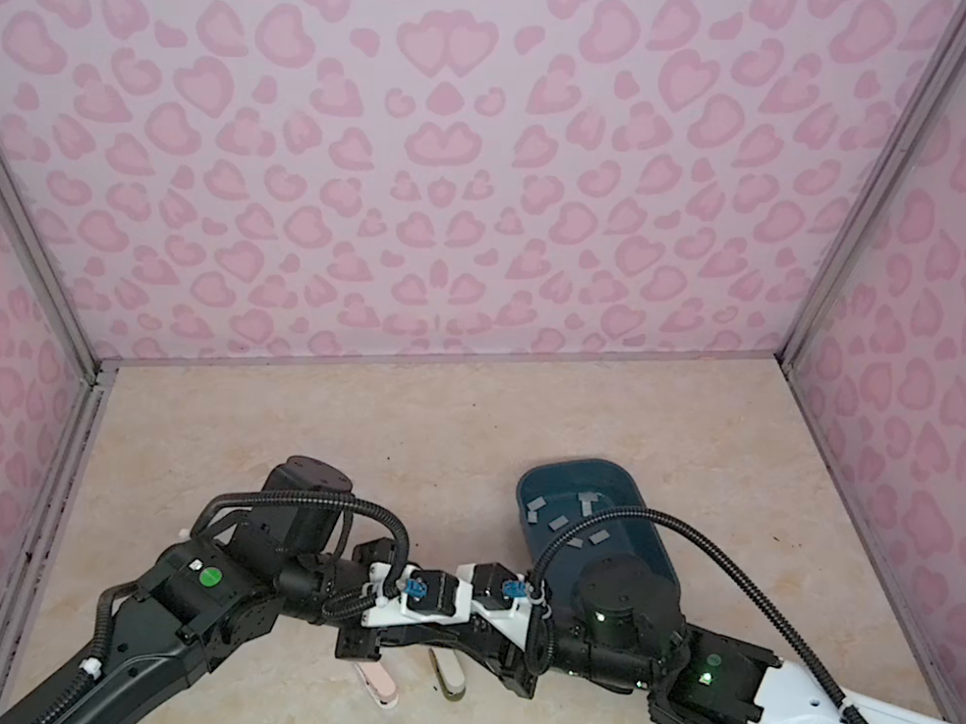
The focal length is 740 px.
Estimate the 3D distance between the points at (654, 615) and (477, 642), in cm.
17.3
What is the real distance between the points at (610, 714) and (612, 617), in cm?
37.6
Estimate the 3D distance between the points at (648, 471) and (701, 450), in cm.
9.5
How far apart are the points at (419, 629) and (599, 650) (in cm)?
15.1
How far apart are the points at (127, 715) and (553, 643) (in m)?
0.344
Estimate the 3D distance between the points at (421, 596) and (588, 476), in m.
0.522
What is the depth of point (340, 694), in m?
0.882
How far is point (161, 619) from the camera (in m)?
0.493
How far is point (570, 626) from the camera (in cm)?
63.2
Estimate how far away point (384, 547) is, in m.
0.625
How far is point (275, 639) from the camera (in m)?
0.925
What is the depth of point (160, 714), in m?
0.869
